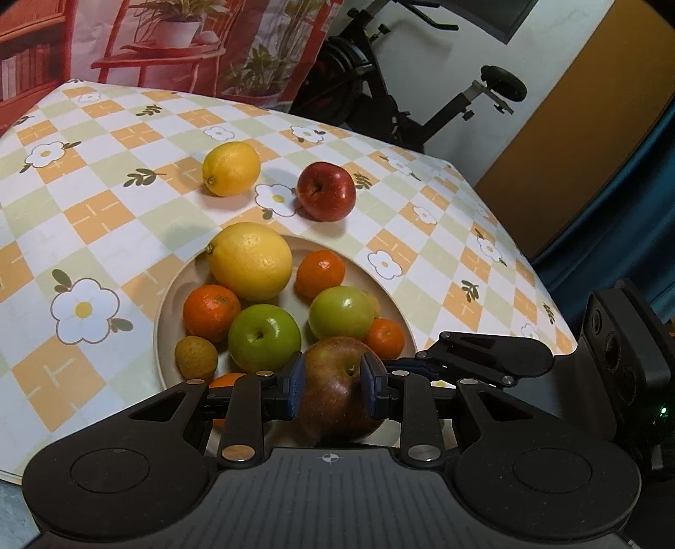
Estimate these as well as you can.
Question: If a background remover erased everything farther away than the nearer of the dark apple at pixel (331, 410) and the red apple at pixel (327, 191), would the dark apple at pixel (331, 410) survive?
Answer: Yes.

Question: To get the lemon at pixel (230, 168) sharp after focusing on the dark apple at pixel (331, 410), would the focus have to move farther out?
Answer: Yes.

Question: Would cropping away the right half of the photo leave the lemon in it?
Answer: Yes.

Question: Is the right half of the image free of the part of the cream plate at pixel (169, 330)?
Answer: Yes.

